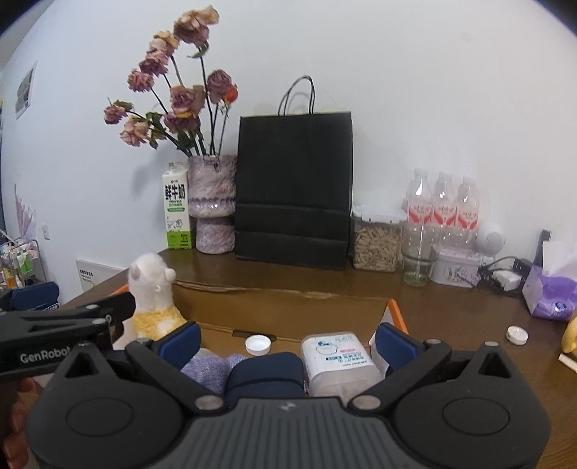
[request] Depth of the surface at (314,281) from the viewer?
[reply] 51.3 centimeters
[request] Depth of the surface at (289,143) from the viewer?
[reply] 51.8 centimeters
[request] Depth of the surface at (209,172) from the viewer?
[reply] 57.0 centimeters
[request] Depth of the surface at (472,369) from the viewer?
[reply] 6.3 centimeters
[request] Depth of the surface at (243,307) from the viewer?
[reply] 32.8 centimeters
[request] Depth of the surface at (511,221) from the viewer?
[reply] 50.9 centimeters
